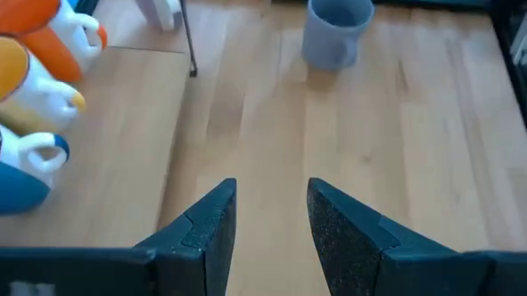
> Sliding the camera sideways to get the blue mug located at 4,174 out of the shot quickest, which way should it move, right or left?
right
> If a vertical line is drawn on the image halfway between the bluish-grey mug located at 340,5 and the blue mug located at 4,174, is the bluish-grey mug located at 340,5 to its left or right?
right
